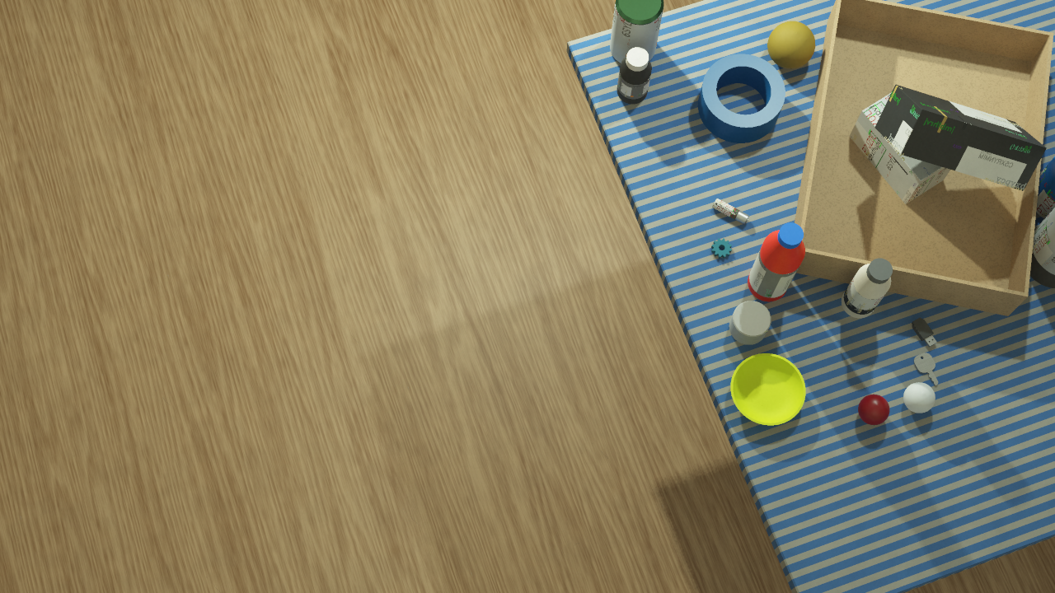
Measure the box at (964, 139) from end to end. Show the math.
Real size: about 20.7 cm
Edge pixels: (881, 114), (1038, 163)
Size in pixels = sqrt((1038 - 881)^2 + (163 - 114)^2) = 164 px
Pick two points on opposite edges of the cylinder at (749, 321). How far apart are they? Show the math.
Real size: about 5.8 cm
Edge pixels: (740, 342), (759, 303)
Size in pixels = sqrt((759 - 740)^2 + (342 - 303)^2) = 43 px
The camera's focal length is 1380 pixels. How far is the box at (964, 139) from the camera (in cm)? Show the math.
Distance = focal length * real size / size in pixels = 1380 * 20.7 / 164 = 174.2 cm
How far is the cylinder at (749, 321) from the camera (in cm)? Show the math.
Distance = focal length * real size / size in pixels = 1380 * 5.8 / 43 = 186.1 cm
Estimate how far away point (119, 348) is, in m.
2.61
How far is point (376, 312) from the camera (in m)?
2.64
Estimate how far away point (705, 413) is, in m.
2.58
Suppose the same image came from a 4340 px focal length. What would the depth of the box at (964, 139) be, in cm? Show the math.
Distance = focal length * real size / size in pixels = 4340 * 20.7 / 164 = 547.8 cm
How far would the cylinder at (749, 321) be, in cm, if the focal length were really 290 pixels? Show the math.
Distance = focal length * real size / size in pixels = 290 * 5.8 / 43 = 39.1 cm
